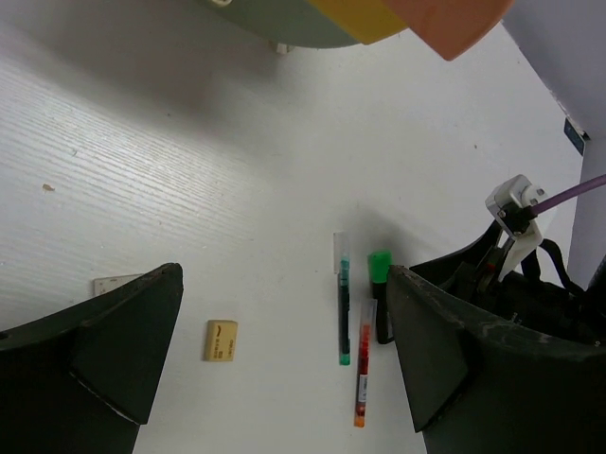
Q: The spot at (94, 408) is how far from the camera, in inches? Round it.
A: approx. 3 inches
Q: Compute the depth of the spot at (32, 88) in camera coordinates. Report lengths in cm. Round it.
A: approx. 24 centimeters
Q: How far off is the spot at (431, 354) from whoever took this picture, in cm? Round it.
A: approx. 10 centimeters
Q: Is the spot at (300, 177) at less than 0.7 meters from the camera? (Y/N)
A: Y
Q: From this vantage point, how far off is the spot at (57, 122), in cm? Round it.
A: approx. 25 centimeters
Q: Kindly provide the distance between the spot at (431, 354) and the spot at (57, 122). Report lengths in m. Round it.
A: approx. 0.27 meters
